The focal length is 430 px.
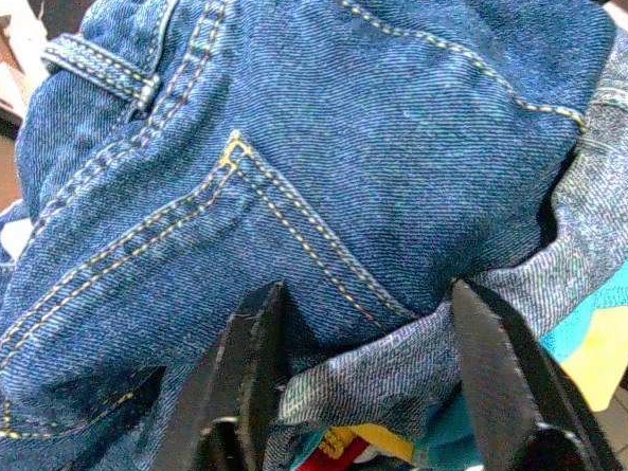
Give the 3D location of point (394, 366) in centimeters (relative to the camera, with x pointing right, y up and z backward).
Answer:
(2.0, -3.3, -10.9)

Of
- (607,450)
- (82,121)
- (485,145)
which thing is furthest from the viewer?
(82,121)

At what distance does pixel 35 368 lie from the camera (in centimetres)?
9.8

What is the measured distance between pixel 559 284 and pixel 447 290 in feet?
0.089

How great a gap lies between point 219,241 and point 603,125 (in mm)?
103

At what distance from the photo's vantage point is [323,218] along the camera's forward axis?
0.105m

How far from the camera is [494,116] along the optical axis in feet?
0.329

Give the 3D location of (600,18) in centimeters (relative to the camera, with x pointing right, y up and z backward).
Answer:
(7.1, 5.4, -10.7)

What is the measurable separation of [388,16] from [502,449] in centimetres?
10.1

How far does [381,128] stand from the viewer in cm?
10.5

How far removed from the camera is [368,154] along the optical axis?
10.5 centimetres

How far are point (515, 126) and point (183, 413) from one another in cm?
9.3

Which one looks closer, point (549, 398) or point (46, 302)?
point (549, 398)

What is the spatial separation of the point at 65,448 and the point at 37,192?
7.7cm

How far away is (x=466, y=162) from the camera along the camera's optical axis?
0.326ft

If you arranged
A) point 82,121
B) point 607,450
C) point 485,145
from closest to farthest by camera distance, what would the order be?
point 607,450 < point 485,145 < point 82,121

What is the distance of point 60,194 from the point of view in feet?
0.370

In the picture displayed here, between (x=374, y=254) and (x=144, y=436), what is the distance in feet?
0.262

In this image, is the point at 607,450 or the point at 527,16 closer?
the point at 607,450

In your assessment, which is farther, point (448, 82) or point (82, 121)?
point (82, 121)

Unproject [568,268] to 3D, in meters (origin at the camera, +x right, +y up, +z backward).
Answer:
(0.064, -0.008, -0.108)

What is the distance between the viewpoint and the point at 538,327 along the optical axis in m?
0.105

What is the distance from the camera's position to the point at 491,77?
10.3 centimetres
